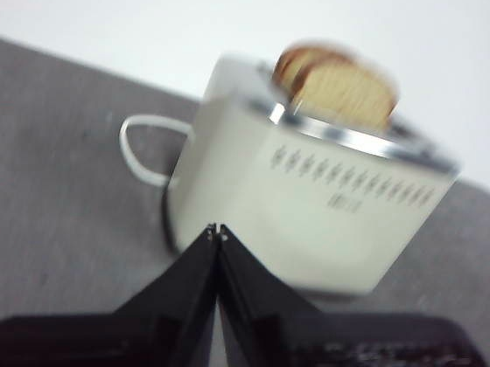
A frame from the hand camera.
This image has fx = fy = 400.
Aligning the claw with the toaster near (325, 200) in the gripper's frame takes 9.6 cm to the right and 8.7 cm down.
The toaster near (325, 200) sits 23.9 cm from the gripper's fingertips.
